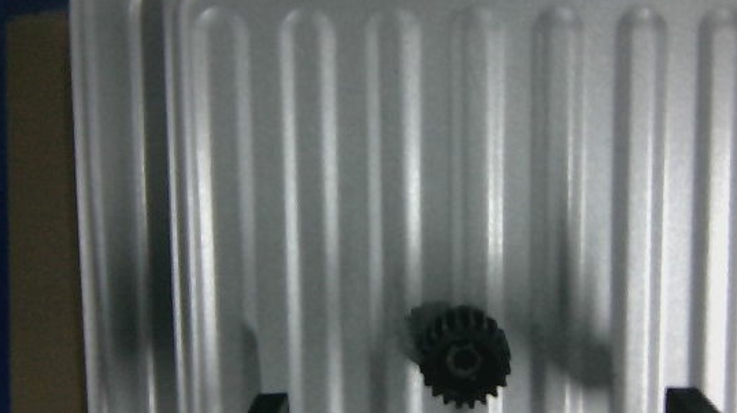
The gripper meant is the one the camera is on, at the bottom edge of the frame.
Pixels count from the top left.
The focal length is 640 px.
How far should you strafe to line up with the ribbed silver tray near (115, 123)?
For the ribbed silver tray near (115, 123): 85 mm to the left.

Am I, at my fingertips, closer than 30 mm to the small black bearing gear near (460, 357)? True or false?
True

